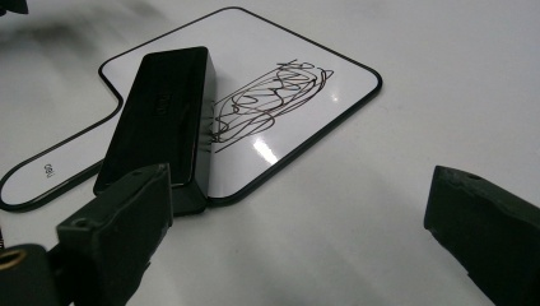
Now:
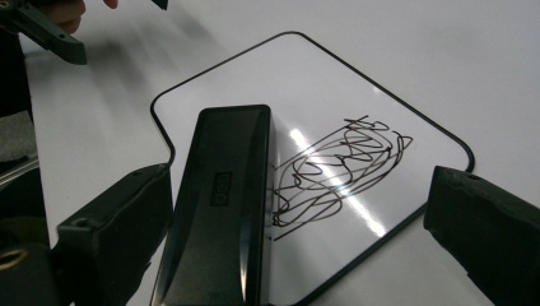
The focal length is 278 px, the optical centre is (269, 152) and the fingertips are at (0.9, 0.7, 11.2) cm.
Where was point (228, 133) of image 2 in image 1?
[169, 67]
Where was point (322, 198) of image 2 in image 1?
[258, 118]
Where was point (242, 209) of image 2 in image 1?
[180, 116]
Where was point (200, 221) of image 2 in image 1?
[142, 127]
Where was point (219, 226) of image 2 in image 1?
[159, 128]
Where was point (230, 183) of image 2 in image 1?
[170, 100]
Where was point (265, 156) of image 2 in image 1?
[202, 79]
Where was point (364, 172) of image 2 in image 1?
[293, 97]
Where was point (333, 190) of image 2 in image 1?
[266, 112]
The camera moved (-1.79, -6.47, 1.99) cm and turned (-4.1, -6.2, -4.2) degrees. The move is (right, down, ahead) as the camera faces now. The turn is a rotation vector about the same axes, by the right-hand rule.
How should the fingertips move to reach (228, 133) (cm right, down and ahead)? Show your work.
Match in image 1: (169, 67)
Lens distortion: small
With the camera's turn undone = (169, 67) rotated by (4.1, 6.2, 4.2) degrees = (207, 42)
Disparity in y = 42 - 133 = -91 px
Pixels from centre = 42 - 152 = -110 px
Depth = (focal length * move down - pixels from centre * move ahead) / disparity = (278 * (-6.47) - (-110) * 1.99) / (-91) = (-1798.66 - (-218.9)) / (-91) = -1579.76 / (-91) = 17.4 cm
Right of the camera = (x - centre x) * depth / focal length = (228 - 269) * 17.4 / 278 = -2.6 cm
Down from the camera = (y - centre y) * depth / focal length = (133 - 152) * 17.4 / 278 = -1.2 cm
From the fingertips = (right, down, depth) - fingertips = (-2.6, -1.2, 17.4) - (0.9, 0.7, 11.2) = (-3.5, -1.9, 6.2) cm
Would the fingertips close on that exact spot? no
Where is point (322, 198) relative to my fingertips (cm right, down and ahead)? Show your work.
Match in image 1: (258, 118)
Lens distortion: small
With the camera's turn undone = (258, 118) rotated by (4.1, 6.2, 4.2) degrees = (291, 98)
Disparity in y = 98 - 198 = -100 px
Pixels from centre = 98 - 152 = -54 px
Depth = (focal length * move down - pixels from centre * move ahead) / disparity = (278 * (-6.47) - (-54) * 1.99) / (-100) = (-1798.66 - (-107.46)) / (-100) = -1691.2 / (-100) = 16.9 cm
Right of the camera = (x - centre x) * depth / focal length = (322 - 269) * 16.9 / 278 = 3.2 cm
Down from the camera = (y - centre y) * depth / focal length = (198 - 152) * 16.9 / 278 = 2.8 cm
From the fingertips = (right, down, depth) - fingertips = (3.2, 2.8, 16.9) - (0.9, 0.7, 11.2) = (2.3, 2.1, 5.7) cm
Would the fingertips close on that exact spot? no
